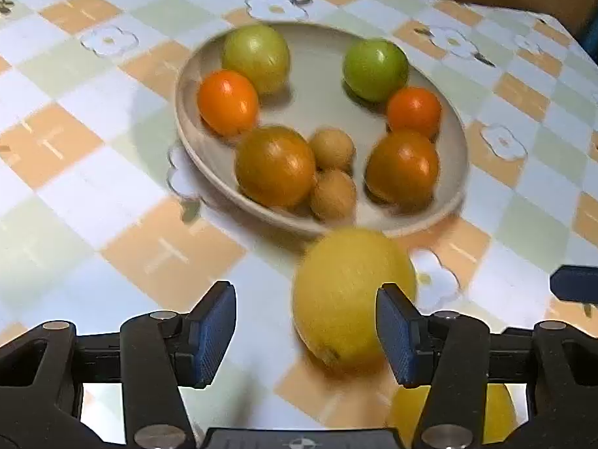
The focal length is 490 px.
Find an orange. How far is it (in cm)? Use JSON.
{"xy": [229, 106], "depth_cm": 28.7}
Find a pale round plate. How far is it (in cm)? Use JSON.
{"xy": [316, 100], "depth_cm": 34.7}
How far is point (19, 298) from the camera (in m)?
0.206
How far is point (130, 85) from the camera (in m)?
0.320
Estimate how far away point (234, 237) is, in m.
0.263
